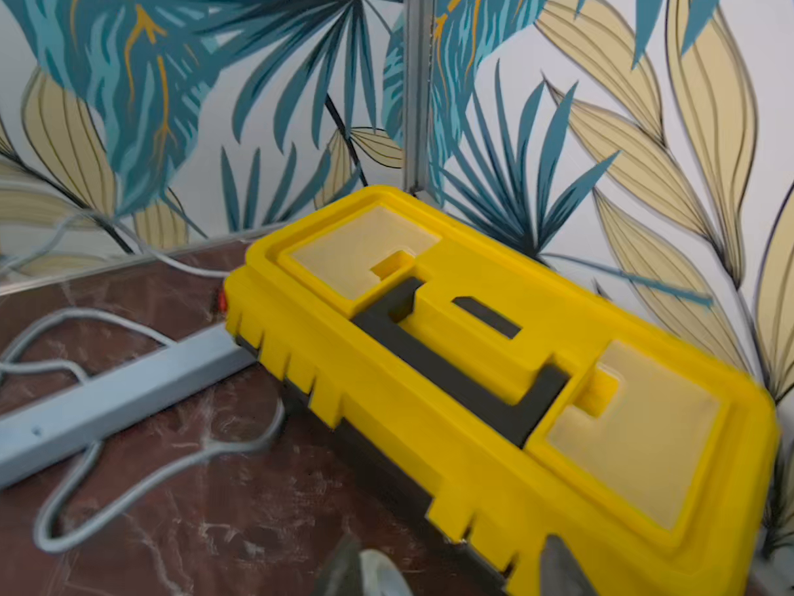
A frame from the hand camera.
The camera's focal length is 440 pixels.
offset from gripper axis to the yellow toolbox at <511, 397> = 3.5 cm to the right, then 7.5 cm down
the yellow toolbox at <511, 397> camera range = 26.4 cm
